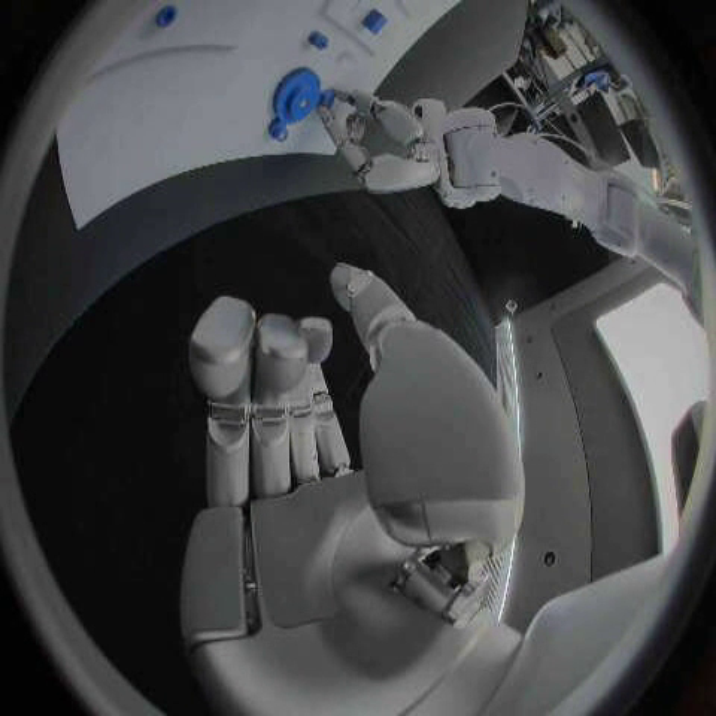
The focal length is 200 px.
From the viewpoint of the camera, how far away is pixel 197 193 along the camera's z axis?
17.6cm

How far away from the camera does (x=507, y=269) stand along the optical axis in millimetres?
1956

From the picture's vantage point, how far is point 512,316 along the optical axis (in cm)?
212.8

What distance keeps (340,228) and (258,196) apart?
2.282 ft

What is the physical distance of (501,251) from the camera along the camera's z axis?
191.9cm

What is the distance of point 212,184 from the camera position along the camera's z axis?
0.186m

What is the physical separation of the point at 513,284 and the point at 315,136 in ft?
8.960

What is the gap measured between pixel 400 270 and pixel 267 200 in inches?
37.74

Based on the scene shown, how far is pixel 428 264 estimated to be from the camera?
139.7 centimetres

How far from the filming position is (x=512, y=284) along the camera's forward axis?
78.18 inches

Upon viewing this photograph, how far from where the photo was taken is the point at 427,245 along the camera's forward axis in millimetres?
1469

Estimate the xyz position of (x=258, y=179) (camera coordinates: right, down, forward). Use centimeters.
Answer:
(-14.9, -22.2, 24.7)

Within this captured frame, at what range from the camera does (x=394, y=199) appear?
4.319 ft

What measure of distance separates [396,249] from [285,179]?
0.991m

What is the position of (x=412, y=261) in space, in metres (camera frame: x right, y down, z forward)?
(0.392, -0.507, 1.252)

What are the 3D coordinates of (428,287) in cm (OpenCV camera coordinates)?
(52.5, -38.8, 131.4)
